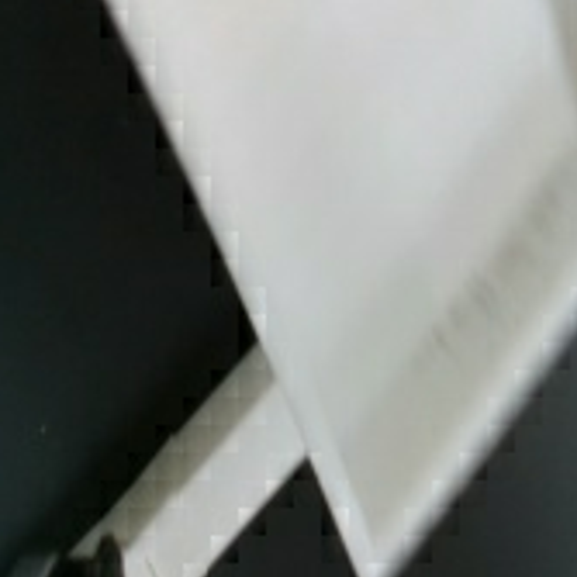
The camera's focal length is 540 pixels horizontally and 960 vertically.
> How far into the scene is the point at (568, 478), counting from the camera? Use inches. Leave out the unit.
10
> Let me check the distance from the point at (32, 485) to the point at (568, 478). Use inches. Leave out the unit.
9
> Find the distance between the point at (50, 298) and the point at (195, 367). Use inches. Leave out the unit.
2
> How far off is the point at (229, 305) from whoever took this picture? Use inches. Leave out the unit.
8
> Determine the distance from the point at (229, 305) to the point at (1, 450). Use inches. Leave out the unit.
3
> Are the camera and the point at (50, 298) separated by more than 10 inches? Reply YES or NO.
NO
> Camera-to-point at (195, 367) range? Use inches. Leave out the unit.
8
